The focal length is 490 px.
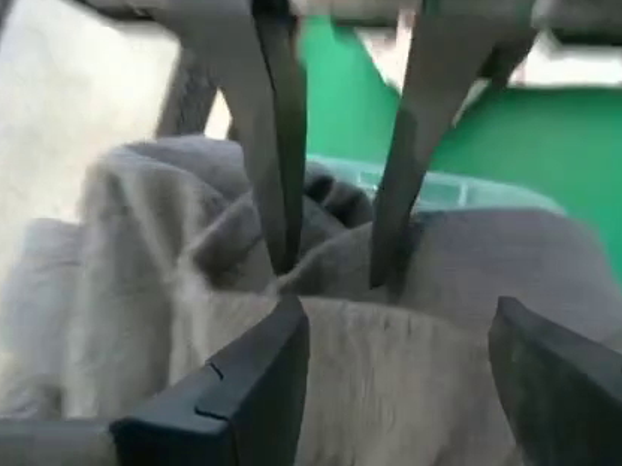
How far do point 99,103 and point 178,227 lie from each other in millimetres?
1420

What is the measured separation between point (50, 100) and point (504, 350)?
65.38 inches

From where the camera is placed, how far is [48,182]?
143.7 cm

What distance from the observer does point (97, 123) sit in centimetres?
142.1

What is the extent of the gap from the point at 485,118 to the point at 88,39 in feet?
4.81

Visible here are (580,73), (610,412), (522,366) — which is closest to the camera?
(610,412)

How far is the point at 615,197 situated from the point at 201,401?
337 millimetres

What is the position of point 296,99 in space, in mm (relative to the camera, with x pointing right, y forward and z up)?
(-4, 141, 39)

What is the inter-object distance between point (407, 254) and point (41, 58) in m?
1.70

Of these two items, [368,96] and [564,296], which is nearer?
[564,296]

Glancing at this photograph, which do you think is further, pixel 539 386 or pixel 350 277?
pixel 350 277

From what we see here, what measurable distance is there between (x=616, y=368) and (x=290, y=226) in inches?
3.76

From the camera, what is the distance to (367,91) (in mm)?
370

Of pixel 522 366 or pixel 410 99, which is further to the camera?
pixel 410 99

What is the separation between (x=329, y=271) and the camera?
0.15 meters

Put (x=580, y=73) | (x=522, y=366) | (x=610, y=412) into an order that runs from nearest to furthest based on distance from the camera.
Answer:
(x=610, y=412) < (x=522, y=366) < (x=580, y=73)

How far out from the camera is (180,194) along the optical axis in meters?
0.18

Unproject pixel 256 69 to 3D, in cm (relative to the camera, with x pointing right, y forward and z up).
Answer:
(-1.4, 12.9, 4.3)

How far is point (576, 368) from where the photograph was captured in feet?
0.22

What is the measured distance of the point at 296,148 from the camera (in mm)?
144

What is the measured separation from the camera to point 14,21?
1579 millimetres

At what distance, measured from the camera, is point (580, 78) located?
0.32 meters

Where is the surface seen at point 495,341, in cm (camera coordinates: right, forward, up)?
(3.9, 9.8, -2.3)
